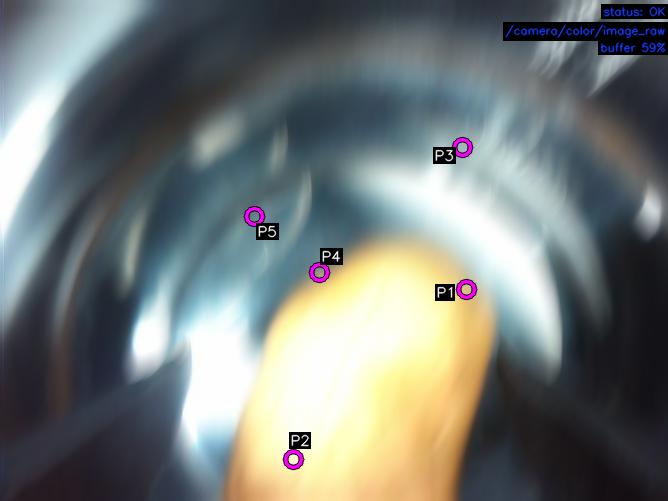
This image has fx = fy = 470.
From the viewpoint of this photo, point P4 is 6.2 in away.
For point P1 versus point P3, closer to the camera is point P1.
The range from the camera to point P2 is 3.3 in.
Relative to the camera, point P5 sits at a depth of 6.3 in.
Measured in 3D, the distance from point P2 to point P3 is 4.2 in.
